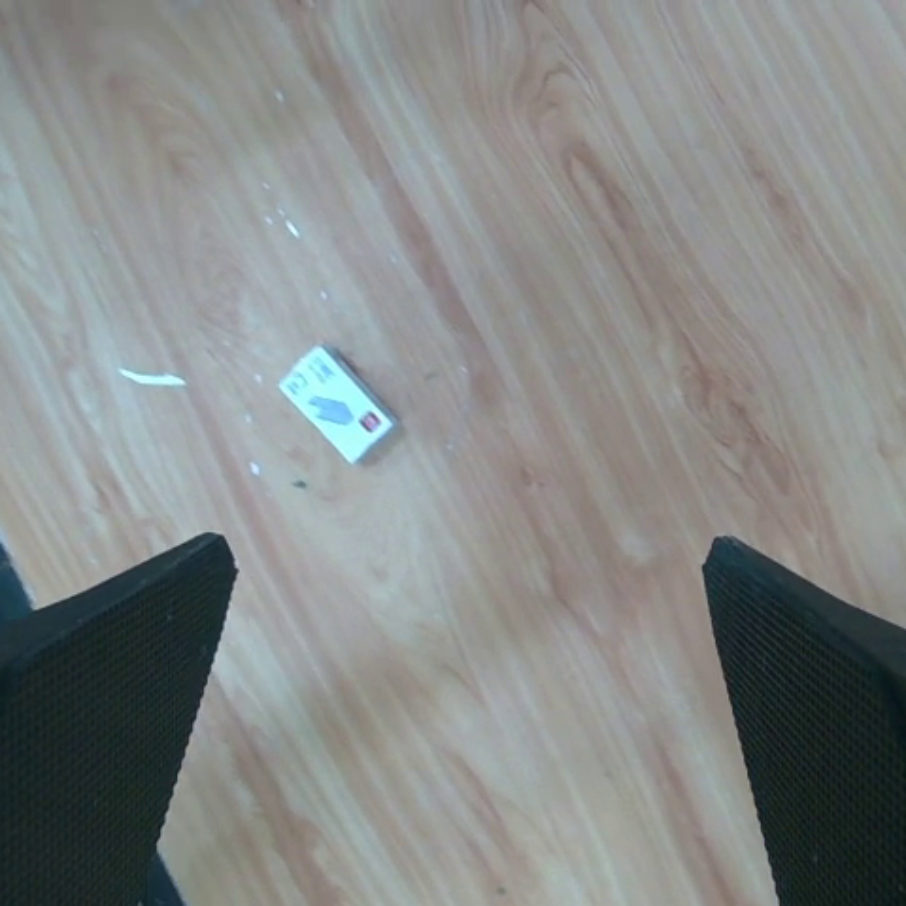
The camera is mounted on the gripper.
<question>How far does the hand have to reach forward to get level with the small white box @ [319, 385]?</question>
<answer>about 8.0 in</answer>
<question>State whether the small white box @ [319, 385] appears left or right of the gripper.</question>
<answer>left</answer>
